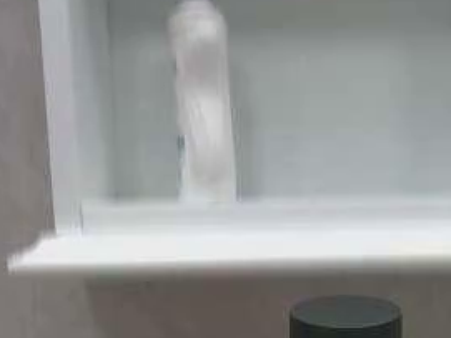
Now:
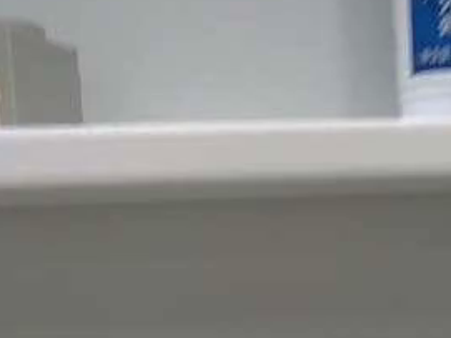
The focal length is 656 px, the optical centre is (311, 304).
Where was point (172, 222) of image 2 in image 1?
out of view
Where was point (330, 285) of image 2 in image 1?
out of view
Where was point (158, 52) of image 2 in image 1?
out of view
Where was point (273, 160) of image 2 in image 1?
out of view
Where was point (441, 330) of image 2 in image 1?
[422, 0]
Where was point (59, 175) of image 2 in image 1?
out of view
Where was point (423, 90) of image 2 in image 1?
out of view
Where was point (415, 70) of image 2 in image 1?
out of view
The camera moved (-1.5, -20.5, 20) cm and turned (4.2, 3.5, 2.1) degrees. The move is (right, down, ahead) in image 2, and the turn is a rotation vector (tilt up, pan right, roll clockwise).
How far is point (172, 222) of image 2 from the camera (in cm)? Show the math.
In image 1: out of view, so can't triangulate
Estimated depth ≈ 28.7 cm
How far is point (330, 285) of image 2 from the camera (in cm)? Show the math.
In image 1: out of view, so can't triangulate
Estimated depth ≈ 29.7 cm
